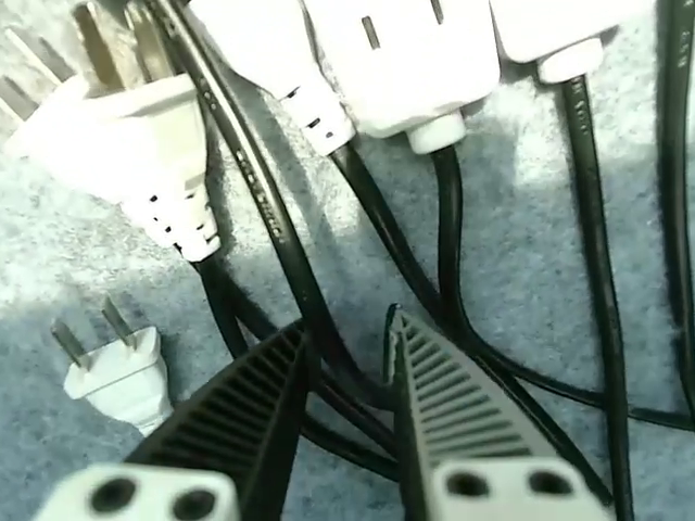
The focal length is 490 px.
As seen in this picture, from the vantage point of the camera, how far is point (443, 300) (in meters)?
0.123

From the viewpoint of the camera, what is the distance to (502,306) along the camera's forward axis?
5.09 inches

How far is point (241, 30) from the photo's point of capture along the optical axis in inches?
3.74

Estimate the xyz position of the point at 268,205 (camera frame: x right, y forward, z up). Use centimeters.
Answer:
(-1.7, 10.3, 1.2)

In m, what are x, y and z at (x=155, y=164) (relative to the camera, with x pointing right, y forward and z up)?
(-0.040, 0.103, 0.020)

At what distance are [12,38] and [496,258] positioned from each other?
12.1 centimetres

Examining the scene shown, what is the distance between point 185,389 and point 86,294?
38mm

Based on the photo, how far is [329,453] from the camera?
0.152 m

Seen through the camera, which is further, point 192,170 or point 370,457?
point 370,457

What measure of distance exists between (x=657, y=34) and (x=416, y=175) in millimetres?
57

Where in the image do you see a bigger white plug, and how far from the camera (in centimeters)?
(136,135), 9.9 centimeters

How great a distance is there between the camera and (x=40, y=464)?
6.17 inches

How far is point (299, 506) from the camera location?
6.38 inches

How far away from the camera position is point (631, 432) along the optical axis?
14.6 cm

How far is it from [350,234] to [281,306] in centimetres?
2.8

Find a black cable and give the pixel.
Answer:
(285,232)

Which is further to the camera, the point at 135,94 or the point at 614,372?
the point at 614,372

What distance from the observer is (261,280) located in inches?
5.04

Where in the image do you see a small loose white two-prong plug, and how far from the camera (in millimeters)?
(114, 372), 125 millimeters

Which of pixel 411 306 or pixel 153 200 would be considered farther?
pixel 411 306
